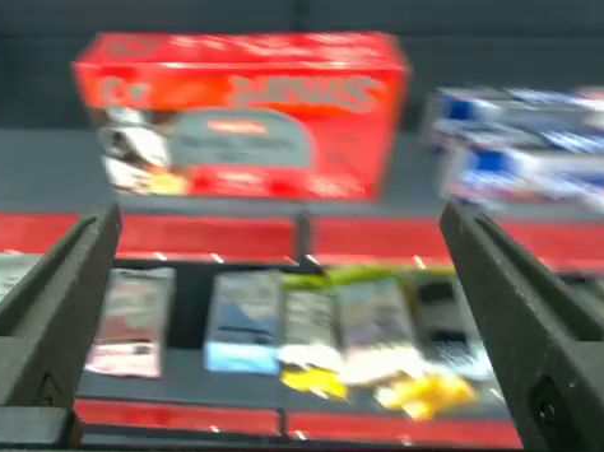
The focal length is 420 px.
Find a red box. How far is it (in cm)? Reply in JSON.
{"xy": [236, 115], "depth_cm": 32.3}
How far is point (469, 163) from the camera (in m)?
0.340
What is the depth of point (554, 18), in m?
0.512
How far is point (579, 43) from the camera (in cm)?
52.9
